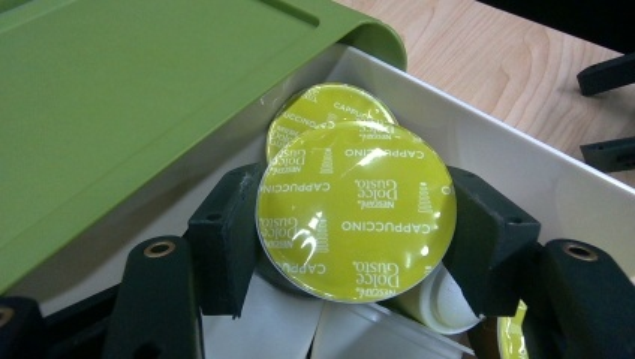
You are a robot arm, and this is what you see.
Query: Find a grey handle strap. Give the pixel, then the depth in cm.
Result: I don't see a grey handle strap.
Query: Checking: how far is the point at x=264, y=346 from my camera right now? [cm] Reply in plain English.
Result: The camera is 7.9cm from the point at x=264, y=346.
Query: How far from the point at x=502, y=151 is the point at x=282, y=244? [cm] Reply in plain English.
Result: About 8.2cm, straight-line.
